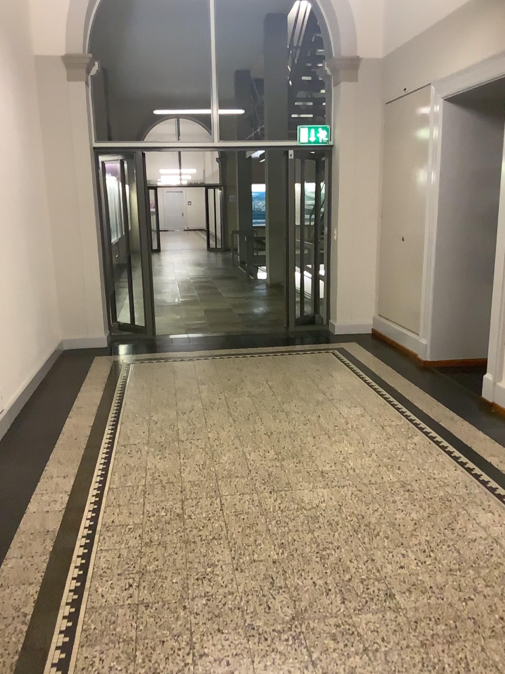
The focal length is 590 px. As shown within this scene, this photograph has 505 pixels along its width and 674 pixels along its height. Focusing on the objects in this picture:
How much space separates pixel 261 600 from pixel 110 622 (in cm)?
58

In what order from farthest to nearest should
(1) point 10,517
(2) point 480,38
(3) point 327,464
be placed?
1. (2) point 480,38
2. (3) point 327,464
3. (1) point 10,517

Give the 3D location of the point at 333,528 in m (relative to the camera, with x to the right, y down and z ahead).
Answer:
(0.38, 0.91, 2.83)

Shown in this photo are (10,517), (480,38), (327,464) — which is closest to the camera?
(10,517)

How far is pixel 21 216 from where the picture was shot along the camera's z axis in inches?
185

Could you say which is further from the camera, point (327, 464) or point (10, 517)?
point (327, 464)

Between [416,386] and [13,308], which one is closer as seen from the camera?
[13,308]

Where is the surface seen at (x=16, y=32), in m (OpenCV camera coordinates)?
(-1.91, -2.46, 4.74)

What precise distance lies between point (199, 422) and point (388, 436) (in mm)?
1304

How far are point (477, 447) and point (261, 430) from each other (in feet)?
4.56

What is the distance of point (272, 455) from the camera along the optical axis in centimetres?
365

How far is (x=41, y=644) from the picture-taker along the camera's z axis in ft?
6.93

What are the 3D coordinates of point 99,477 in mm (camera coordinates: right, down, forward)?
(-871, 803, 3374)

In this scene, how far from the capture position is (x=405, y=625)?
2.19 m

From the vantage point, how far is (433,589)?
94.0 inches

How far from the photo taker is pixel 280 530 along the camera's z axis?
9.25 feet

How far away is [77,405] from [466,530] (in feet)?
9.71

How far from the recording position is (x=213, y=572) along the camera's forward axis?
2.51 metres

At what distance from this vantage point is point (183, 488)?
323 centimetres

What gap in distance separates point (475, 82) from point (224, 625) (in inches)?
166

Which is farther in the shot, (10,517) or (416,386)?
(416,386)

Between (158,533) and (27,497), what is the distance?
2.74ft

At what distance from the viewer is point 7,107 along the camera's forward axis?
4.38 meters
